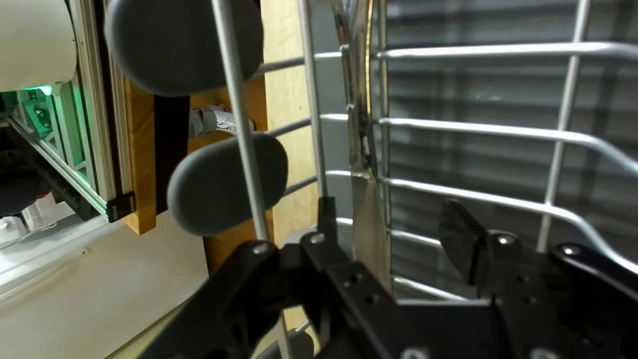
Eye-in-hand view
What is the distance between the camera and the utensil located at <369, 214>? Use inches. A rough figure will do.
Depth: 7 in.
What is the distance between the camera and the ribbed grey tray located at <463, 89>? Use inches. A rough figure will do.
Depth: 7 in.
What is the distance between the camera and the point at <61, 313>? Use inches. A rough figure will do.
Depth: 68 in.
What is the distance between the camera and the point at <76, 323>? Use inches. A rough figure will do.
Depth: 72 in.
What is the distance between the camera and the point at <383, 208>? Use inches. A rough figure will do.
Depth: 8 in.
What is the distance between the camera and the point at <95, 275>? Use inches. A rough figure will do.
Depth: 71 in.
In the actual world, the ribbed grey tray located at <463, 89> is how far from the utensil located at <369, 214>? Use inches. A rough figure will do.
Just about 3 in.
